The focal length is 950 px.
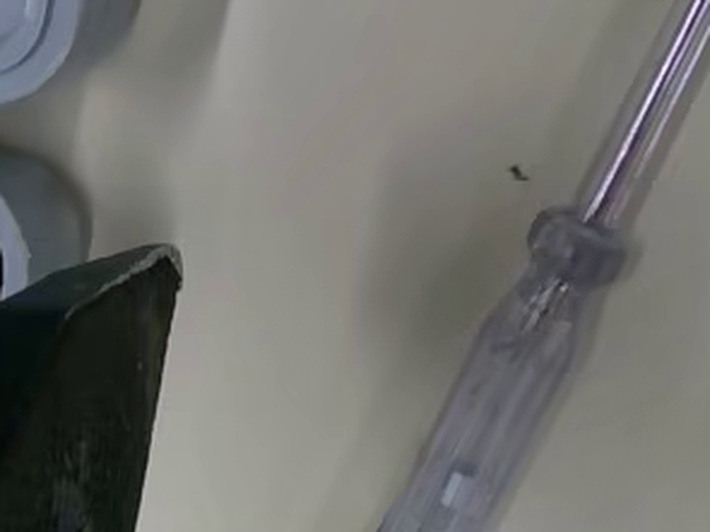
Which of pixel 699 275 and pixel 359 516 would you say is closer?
pixel 699 275

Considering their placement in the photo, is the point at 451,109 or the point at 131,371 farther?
the point at 451,109

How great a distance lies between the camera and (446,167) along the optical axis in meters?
0.123

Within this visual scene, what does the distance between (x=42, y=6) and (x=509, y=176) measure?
0.060 m

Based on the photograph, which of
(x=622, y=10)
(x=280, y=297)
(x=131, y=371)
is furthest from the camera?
(x=280, y=297)

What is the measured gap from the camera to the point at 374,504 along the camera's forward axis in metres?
0.141

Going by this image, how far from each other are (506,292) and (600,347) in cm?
1.4

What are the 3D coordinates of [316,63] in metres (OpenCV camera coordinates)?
(-0.005, -0.026, 0.123)

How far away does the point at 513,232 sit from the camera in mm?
122

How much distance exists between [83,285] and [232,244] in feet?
0.168

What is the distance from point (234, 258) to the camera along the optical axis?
0.135m

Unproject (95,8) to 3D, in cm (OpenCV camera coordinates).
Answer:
(-3.1, -3.1, 11.5)

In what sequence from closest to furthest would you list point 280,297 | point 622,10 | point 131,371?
point 131,371, point 622,10, point 280,297

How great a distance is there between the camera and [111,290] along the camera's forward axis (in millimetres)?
84

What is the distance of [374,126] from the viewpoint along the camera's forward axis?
124 mm

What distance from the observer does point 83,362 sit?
0.076 meters

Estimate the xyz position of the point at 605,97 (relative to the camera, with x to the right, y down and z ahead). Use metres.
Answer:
(0.031, -0.021, 0.114)

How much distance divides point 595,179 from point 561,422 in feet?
0.111

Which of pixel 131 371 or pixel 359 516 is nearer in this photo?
pixel 131 371

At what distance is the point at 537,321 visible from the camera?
0.125 metres

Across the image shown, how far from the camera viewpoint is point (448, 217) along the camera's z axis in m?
0.125

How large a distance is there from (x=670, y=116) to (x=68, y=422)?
7.7 cm
